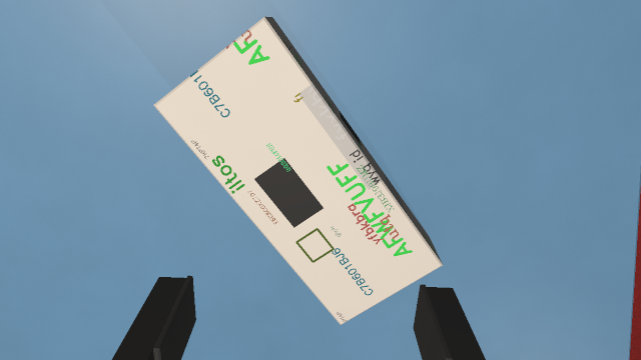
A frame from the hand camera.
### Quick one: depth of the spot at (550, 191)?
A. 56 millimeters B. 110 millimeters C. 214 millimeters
C.

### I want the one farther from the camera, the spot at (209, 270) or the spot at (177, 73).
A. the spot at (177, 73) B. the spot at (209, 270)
B.

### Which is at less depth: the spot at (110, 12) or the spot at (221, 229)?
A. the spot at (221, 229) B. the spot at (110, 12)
B.

